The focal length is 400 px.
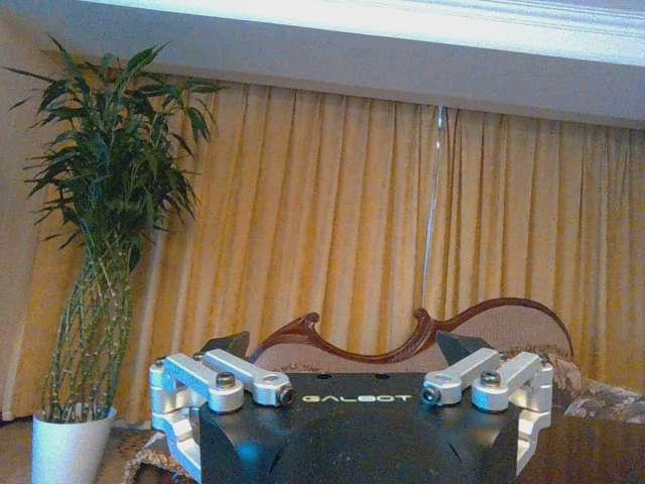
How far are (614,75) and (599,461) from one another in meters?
2.147

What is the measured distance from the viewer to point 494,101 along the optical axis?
2.445 m

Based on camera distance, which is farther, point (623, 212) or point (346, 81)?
point (623, 212)

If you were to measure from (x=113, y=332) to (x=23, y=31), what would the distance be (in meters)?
1.777

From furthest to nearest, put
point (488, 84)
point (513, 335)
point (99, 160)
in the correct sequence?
point (488, 84) → point (513, 335) → point (99, 160)

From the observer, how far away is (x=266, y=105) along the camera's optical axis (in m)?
2.675

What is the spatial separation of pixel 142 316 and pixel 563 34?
2799 mm

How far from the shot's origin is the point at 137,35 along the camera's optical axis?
2.128m

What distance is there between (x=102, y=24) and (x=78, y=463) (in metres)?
2.147

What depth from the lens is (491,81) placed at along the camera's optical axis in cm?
220.8

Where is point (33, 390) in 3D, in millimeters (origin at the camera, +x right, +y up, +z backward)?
(-1785, -881, -2413)

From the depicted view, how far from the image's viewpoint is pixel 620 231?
268.1 centimetres

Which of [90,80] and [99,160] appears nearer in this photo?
[99,160]

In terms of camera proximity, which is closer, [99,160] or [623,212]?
[99,160]

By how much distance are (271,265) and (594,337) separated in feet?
7.119

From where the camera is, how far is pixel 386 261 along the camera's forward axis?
2593 millimetres

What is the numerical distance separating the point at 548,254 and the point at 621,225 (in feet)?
1.830

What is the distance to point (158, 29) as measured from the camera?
205.5 centimetres

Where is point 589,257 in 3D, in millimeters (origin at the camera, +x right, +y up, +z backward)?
(1790, -71, -2664)

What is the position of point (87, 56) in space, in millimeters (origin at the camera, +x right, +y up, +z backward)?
(-1448, 1161, -2399)

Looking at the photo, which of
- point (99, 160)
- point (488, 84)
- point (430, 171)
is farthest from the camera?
point (430, 171)

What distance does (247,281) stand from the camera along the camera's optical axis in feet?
8.372

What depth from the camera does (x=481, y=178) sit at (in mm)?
2695
